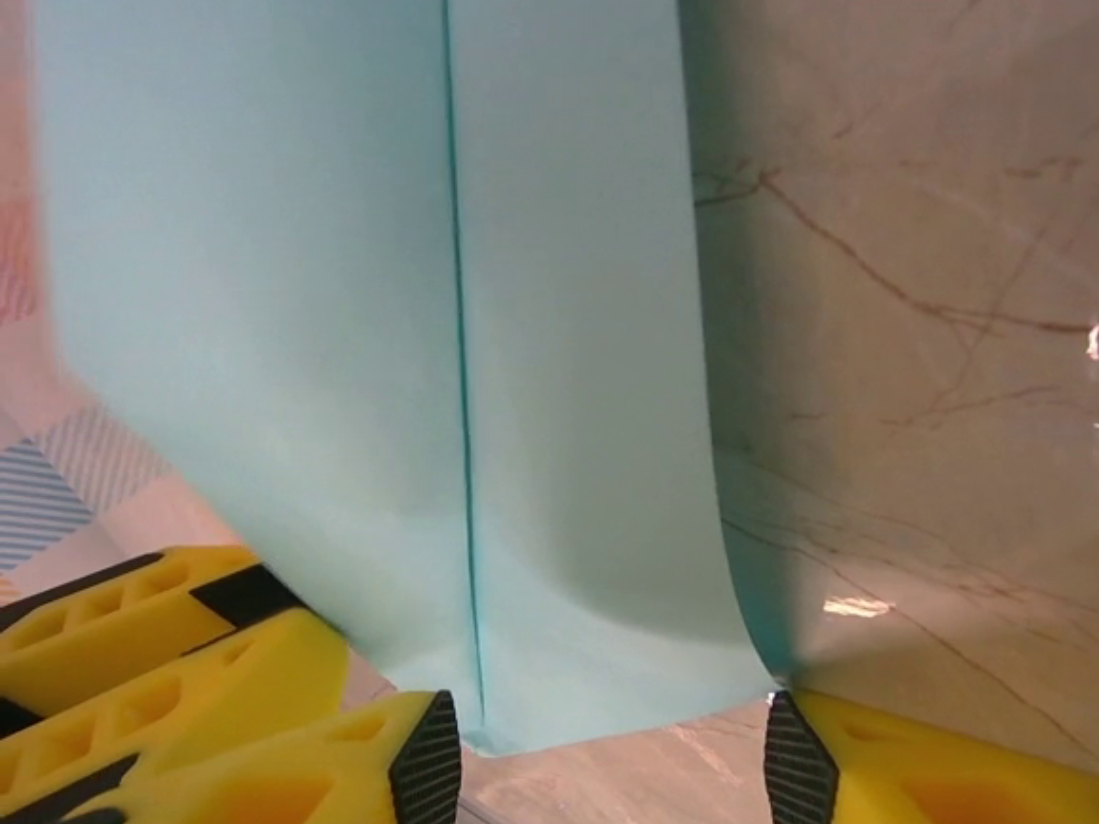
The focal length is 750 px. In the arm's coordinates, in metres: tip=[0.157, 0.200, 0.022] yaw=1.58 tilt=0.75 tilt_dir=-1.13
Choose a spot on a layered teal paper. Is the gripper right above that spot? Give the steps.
Layered teal paper: pixel (369, 228)
Spot straight below the gripper: (670, 656)
Gap right in the image ~ -0.040 m
Gap up in the image ~ 0.051 m
Image right, in the arm's axes = (cos(yaw), sin(yaw)) = (cos(1.58), sin(1.58)) = (-0.009, 1.000)
Image up, in the arm's axes = (-sin(yaw), cos(yaw)) = (-1.000, -0.009)
Move = gap right * image right + gap up * image up = -0.040 * (-0.009, 1.000) + 0.051 * (-1.000, -0.009) = (-0.051, -0.040) m
Goal = tip + move = (0.157, 0.200) + (-0.051, -0.040) = (0.106, 0.160) m
Length of the move = sqrt((-0.051)**2 + (-0.040)**2) = 0.065 m
Lined up (within 0.02 m)? 0.065 >= 0.02, so no
